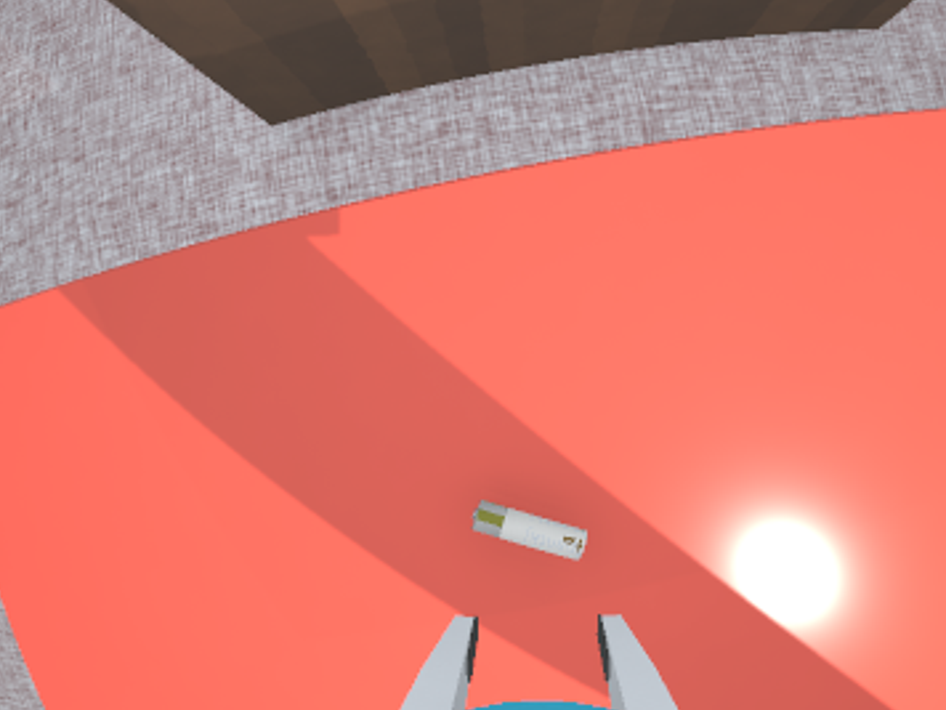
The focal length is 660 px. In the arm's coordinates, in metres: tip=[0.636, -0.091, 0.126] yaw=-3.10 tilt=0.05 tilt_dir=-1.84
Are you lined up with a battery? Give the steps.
Battery: pixel (530, 530)
Where the gripper would land: (532, 496)
Gap right in the picture ≈ 0.000 m
Gap up in the picture ≈ -0.012 m
Picture right, in the arm's axes = (cos(yaw), sin(yaw)) = (cos(-3.10), sin(-3.10)) = (-0.999, -0.042)
Picture up, in the arm's axes = (-sin(yaw), cos(yaw)) = (0.042, -0.999)
Move = gap right × picture right + gap up × picture up = 0.000 × (-0.999, -0.042) + (-0.012) × (0.042, -0.999) = (-0.001, 0.012) m
Goal = tip + move = (0.636, -0.091) + (-0.001, 0.012) = (0.635, -0.079) m
Distance to move = √((-0.001)² + 0.012²) = 0.012 m
Lined up (within 0.02 m)? 0.012 < 0.02, so yes
